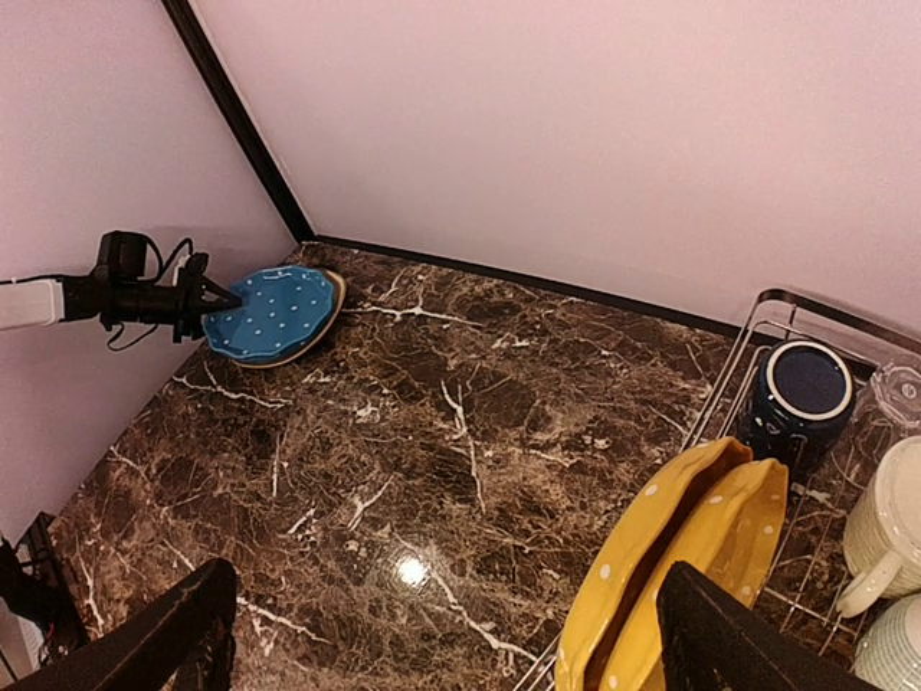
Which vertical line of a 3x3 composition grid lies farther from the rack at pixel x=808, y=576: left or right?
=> left
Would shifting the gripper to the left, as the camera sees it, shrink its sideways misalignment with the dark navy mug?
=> no
